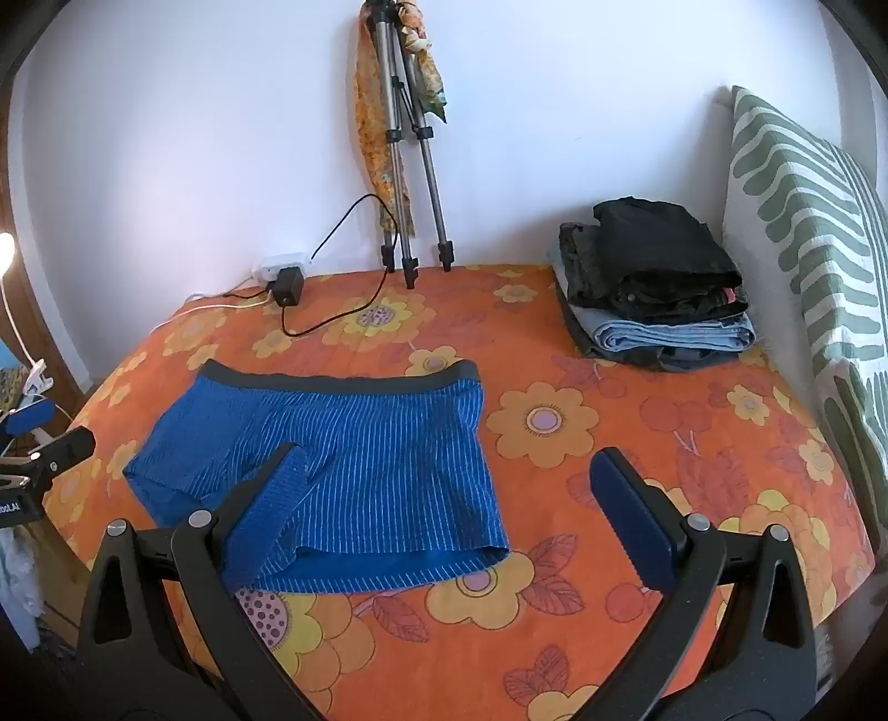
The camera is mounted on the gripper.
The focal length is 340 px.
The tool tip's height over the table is 12.7 cm.
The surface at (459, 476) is 2.0 cm above the table.
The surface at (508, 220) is 8.4 cm above the table.
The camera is 23.1 cm above the table.
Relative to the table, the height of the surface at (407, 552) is 0.0 cm.
